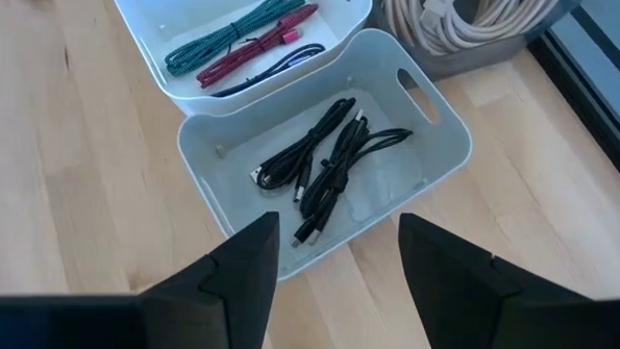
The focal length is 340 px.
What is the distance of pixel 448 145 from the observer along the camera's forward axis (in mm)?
276

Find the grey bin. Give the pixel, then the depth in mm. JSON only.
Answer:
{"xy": [438, 140], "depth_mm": 286}

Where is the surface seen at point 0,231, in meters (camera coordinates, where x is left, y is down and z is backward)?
(0.272, 0.050, -0.298)

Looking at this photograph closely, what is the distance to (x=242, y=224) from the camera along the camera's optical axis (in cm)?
30.8

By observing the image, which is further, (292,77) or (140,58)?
(140,58)

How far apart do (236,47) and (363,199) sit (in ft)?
0.695

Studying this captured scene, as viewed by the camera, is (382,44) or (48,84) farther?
(48,84)

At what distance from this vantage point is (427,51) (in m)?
0.313

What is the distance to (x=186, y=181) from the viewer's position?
32.0 centimetres

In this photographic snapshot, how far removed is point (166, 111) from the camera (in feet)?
1.116

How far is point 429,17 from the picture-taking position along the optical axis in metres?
0.286

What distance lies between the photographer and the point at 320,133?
1.074 ft

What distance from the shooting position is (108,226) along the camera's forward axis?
30.3 centimetres

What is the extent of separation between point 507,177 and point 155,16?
0.387 metres

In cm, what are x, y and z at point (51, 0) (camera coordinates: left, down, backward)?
(28.9, -19.4, -37.4)

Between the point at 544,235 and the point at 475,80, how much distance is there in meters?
0.174

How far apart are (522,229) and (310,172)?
0.692 ft
